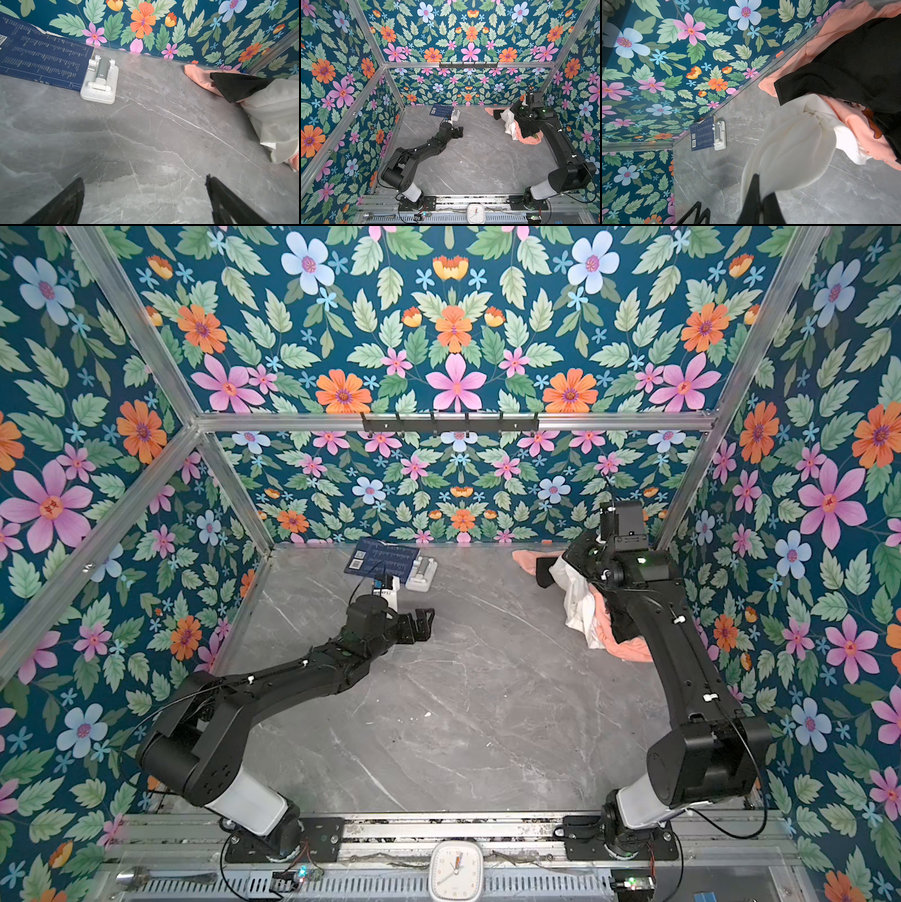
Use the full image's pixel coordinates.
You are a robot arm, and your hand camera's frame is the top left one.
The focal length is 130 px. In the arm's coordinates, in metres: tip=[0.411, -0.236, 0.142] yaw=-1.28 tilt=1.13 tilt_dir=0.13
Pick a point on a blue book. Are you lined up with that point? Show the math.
Blue book: pixel (31, 52)
Where the gripper would land if lowered vertically: (118, 200)
Gap right in the picture ≈ -0.204 m
Gap up in the picture ≈ 0.227 m
Picture right, in the arm's axes = (cos(yaw), sin(yaw)) = (cos(-1.28), sin(-1.28)) = (0.287, -0.958)
Picture up, in the arm's axes = (-sin(yaw), cos(yaw)) = (0.958, 0.287)
Move = gap right × picture right + gap up × picture up = -0.204 × (0.287, -0.958) + 0.227 × (0.958, 0.287) = (0.159, 0.261) m
Goal = tip + move = (0.411, -0.236) + (0.159, 0.261) = (0.570, 0.025) m
Length of the move = √(0.159² + 0.261²) = 0.306 m
Lined up (within 0.02 m)? 0.306 ≥ 0.02, so no
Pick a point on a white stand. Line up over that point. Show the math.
White stand: pixel (100, 81)
Where the gripper would land if lowered vertically: (118, 200)
Gap right in the picture ≈ -0.066 m
Gap up in the picture ≈ 0.185 m
Picture right, in the arm's axes = (cos(yaw), sin(yaw)) = (cos(-1.28), sin(-1.28)) = (0.287, -0.958)
Picture up, in the arm's axes = (-sin(yaw), cos(yaw)) = (0.958, 0.287)
Move = gap right × picture right + gap up × picture up = -0.066 × (0.287, -0.958) + 0.185 × (0.958, 0.287) = (0.158, 0.116) m
Goal = tip + move = (0.411, -0.236) + (0.158, 0.116) = (0.569, -0.120) m
Length of the move = √(0.158² + 0.116²) = 0.196 m
Lined up before the move (within 0.02 m)? 0.196 ≥ 0.02, so no
